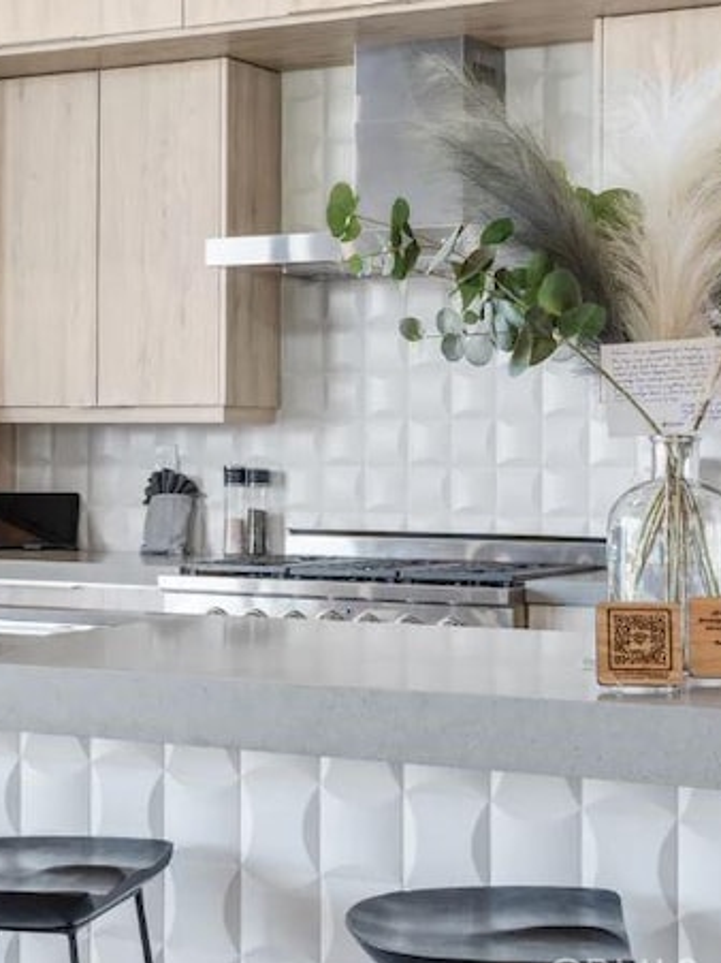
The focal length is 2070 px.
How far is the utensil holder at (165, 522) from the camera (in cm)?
568.4
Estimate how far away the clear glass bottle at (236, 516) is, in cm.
560.7
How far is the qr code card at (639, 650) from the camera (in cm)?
229.9
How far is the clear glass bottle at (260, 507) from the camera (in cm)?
559.8
